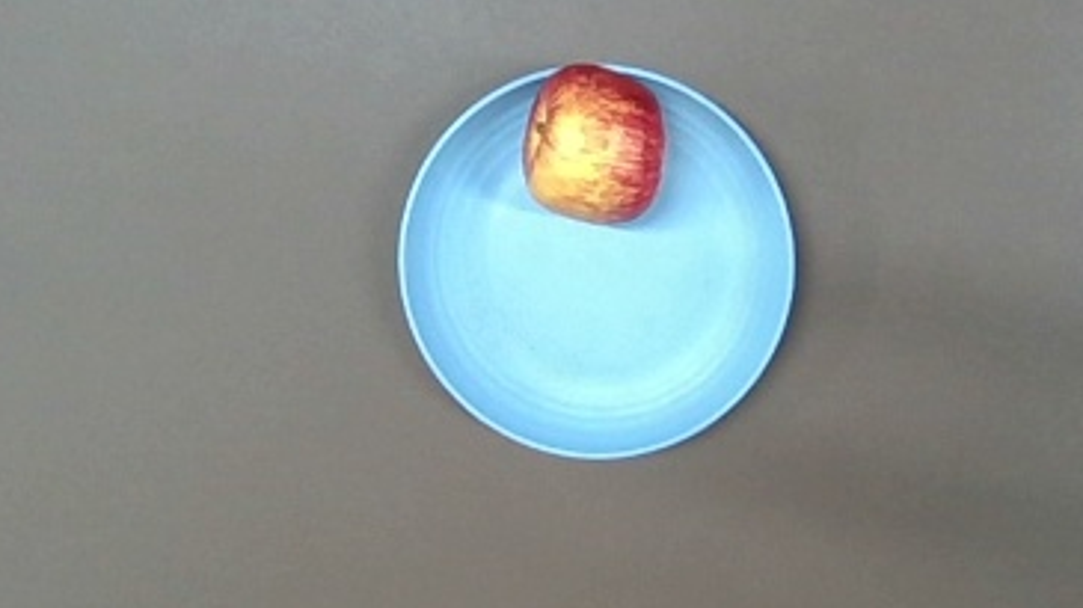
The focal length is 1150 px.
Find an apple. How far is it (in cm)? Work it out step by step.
Location: (597, 146)
Edge pixels: (580, 217), (612, 72)
Size in the image = √((612 − 580)² + (217 − 72)²) = 148 px
Real size ≈ 6.9 cm
Distance from the camera = focal length × real size ÷ size in the image = 1150 × 6.9 ÷ 148 = 53.6 cm
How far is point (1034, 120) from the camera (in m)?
0.586
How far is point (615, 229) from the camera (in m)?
0.599
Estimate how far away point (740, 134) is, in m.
0.572
